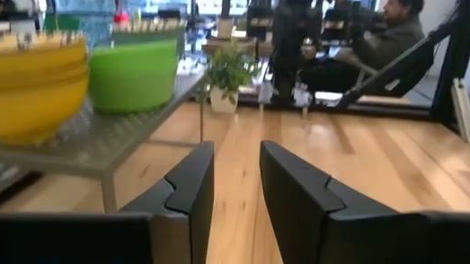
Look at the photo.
1. At which pixel can you see any yellow bowls, and how far away, in cm?
(8, 84), 19.8 cm
